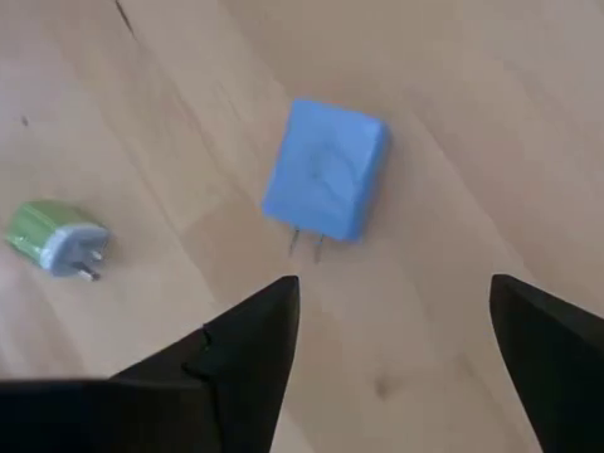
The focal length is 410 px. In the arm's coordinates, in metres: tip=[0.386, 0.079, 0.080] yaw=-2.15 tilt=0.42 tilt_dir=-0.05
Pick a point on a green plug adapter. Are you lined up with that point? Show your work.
Green plug adapter: pixel (55, 235)
Where the gripper would land: (424, 263)
Error right in the image: about -0.182 m
Error up in the image: about 0.013 m
Image right, in the arm's axes = (cos(yaw), sin(yaw)) = (cos(-2.15), sin(-2.15)) = (-0.547, -0.837)
Image up, in the arm's axes = (-sin(yaw), cos(yaw)) = (0.837, -0.547)
Move = error right * image right + error up * image up = -0.182 * (-0.547, -0.837) + 0.013 * (0.837, -0.547) = (0.110, 0.145) m
Goal = tip + move = (0.386, 0.079) + (0.110, 0.145) = (0.496, 0.224) m
Length of the move = sqrt(0.110^2 + 0.145^2) = 0.182 m
Lined up (within 0.02 m)? 0.182 >= 0.02, so no
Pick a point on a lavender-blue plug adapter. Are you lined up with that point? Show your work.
Lavender-blue plug adapter: pixel (325, 169)
Where the gripper would land: (424, 263)
Error right in the image: about -0.041 m
Error up in the image: about 0.043 m
Image right, in the arm's axes = (cos(yaw), sin(yaw)) = (cos(-2.15), sin(-2.15)) = (-0.547, -0.837)
Image up, in the arm's axes = (-sin(yaw), cos(yaw)) = (0.837, -0.547)
Move = error right * image right + error up * image up = -0.041 * (-0.547, -0.837) + 0.043 * (0.837, -0.547) = (0.058, 0.011) m
Goal = tip + move = (0.386, 0.079) + (0.058, 0.011) = (0.444, 0.090) m
Length of the move = sqrt(0.058^2 + 0.011^2) = 0.059 m
Lined up (within 0.02 m)? 0.059 >= 0.02, so no
